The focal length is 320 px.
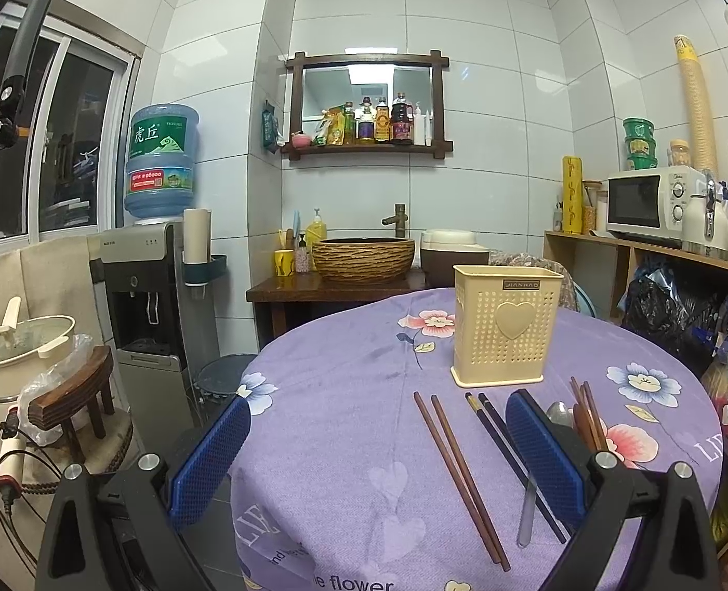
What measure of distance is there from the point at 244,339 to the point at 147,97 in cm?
112.4

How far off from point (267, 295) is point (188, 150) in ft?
1.909

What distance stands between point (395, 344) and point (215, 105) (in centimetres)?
108.0

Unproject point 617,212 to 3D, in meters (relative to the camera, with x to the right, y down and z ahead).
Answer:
(0.988, -0.338, 0.931)

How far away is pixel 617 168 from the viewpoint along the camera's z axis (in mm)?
968

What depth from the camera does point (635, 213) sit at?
813mm

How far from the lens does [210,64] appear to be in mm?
901

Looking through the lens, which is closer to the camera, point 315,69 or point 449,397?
point 449,397

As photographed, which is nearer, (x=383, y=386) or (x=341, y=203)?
(x=383, y=386)

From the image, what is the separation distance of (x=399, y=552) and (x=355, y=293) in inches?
34.19

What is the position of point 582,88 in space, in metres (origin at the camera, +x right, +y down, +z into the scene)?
(1.085, -1.066, 1.066)

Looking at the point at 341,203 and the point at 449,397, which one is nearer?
the point at 449,397

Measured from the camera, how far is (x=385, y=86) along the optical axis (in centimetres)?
128.3

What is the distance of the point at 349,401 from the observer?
0.377m

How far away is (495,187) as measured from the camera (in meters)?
1.365

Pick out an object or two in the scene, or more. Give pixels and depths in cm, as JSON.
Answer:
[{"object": "purple flowered cloth", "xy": [336, 370], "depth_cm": 45.9}]

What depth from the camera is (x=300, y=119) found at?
131.6cm

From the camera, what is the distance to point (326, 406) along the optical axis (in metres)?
0.365
